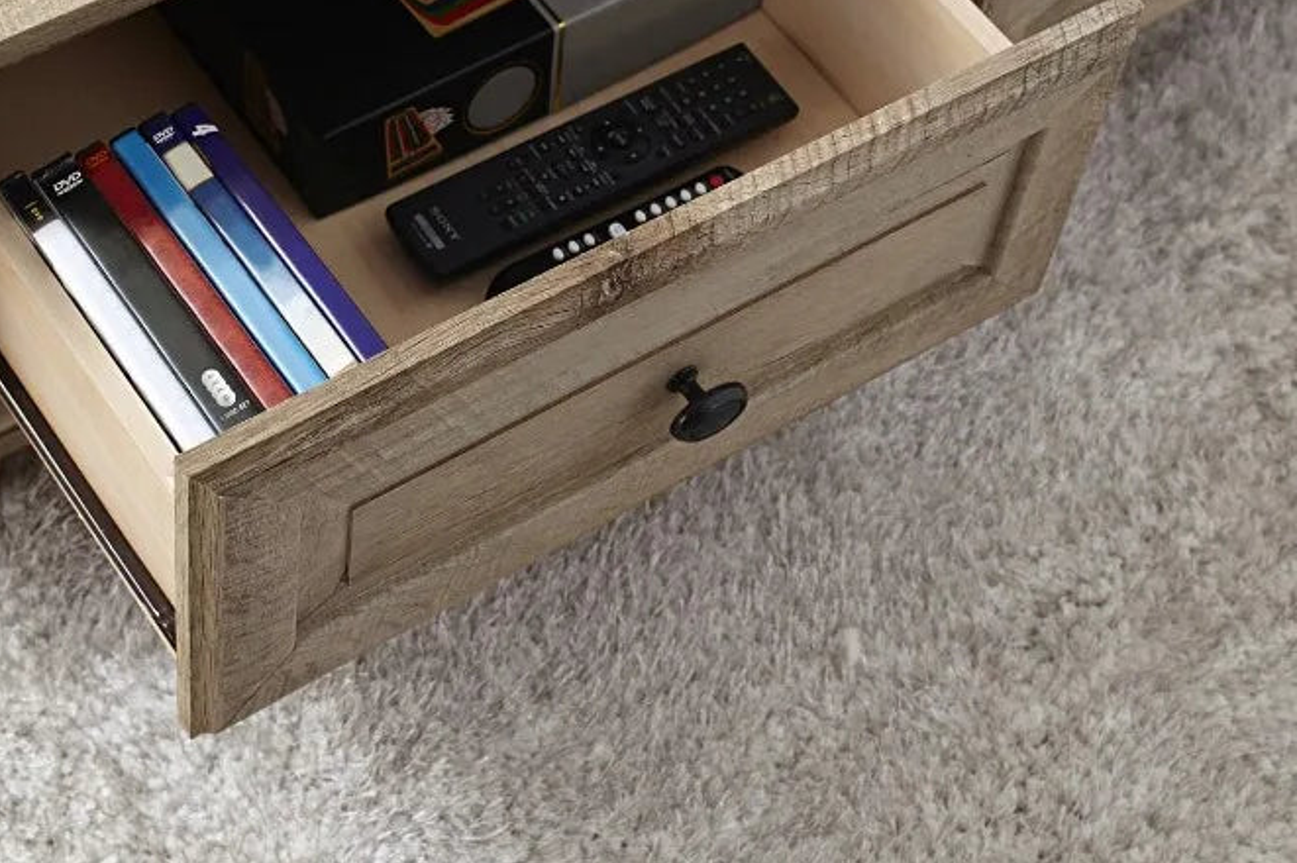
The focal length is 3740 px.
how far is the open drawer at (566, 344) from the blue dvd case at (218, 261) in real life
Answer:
0.6ft
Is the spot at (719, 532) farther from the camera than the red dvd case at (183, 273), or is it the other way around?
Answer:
The spot at (719, 532)
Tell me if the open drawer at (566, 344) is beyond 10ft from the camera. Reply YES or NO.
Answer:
NO
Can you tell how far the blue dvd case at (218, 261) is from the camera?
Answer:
5.5ft
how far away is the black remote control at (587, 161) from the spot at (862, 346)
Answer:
0.5ft
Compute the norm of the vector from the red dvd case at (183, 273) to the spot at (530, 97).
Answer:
0.8ft
